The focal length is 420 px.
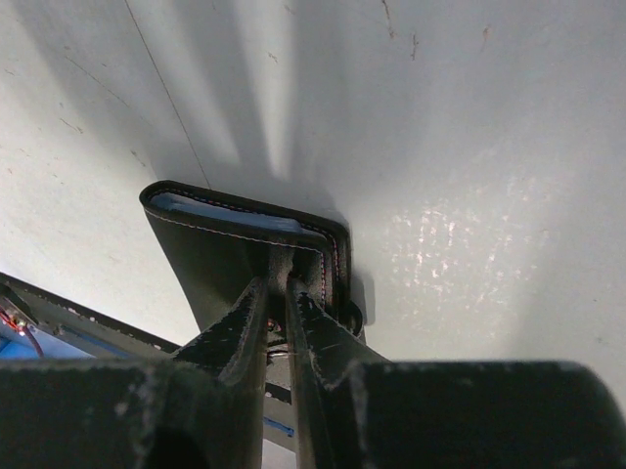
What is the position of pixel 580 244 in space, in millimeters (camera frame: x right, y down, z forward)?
(64, 2, 105)

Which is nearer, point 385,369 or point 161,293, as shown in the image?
point 385,369

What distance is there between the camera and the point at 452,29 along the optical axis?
0.266ft

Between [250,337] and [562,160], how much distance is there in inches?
2.97

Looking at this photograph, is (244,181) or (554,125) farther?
(244,181)

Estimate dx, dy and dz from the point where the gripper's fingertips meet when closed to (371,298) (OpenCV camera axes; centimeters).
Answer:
(3.4, 0.6, 1.0)

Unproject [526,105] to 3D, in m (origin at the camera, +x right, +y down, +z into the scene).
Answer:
(0.042, -0.026, 0.086)

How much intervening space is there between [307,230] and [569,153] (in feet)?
0.237

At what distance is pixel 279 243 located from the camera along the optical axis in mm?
136

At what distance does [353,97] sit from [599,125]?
0.049 metres

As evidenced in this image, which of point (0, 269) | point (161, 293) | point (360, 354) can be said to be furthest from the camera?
point (0, 269)

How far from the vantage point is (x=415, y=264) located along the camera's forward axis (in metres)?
0.134

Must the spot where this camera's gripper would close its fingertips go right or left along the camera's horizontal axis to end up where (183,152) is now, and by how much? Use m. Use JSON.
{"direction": "left", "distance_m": 0.031}

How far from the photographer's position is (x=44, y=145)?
0.173 m

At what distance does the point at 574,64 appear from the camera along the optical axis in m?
0.078

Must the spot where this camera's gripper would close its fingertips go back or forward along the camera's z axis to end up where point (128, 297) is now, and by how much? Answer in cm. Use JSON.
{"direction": "forward", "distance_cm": 12.6}

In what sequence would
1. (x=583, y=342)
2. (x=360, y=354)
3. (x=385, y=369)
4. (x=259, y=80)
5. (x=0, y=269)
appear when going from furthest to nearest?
(x=0, y=269), (x=583, y=342), (x=259, y=80), (x=360, y=354), (x=385, y=369)

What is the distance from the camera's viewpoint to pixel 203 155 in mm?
136

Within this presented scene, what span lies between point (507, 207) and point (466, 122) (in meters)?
0.026

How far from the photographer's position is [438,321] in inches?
5.99

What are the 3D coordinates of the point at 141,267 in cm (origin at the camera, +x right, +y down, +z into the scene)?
(-9.6, 1.8, 22.8)

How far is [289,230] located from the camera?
0.439 feet

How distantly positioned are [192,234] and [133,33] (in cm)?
6.7

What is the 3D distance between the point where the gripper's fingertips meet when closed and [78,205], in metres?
0.124

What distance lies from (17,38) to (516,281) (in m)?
0.173

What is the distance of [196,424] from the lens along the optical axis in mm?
40

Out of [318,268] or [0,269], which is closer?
[318,268]
